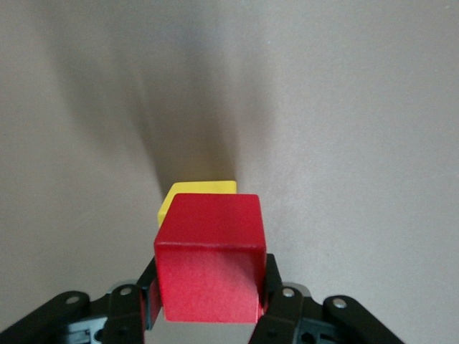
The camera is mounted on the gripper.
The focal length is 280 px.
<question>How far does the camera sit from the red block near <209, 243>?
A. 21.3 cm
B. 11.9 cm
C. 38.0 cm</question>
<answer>B. 11.9 cm</answer>
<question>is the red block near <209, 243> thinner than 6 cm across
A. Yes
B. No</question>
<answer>A. Yes</answer>
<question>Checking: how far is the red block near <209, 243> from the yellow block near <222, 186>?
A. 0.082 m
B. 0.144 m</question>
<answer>A. 0.082 m</answer>
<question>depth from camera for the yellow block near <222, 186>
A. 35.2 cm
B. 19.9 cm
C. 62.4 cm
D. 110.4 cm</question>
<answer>B. 19.9 cm</answer>
